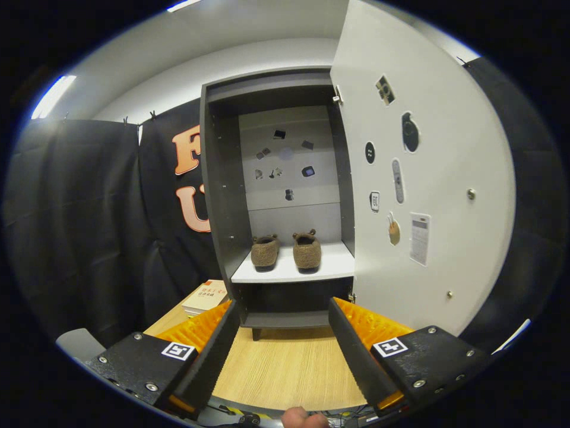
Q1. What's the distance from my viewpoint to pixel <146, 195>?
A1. Roughly 97.0 centimeters from the viewpoint.

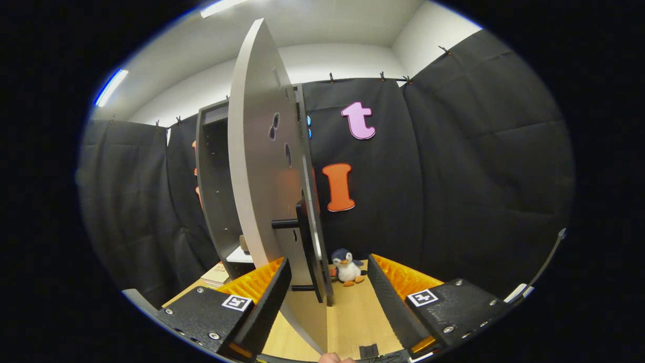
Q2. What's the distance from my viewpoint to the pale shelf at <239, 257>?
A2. Roughly 48.7 centimeters from the viewpoint.

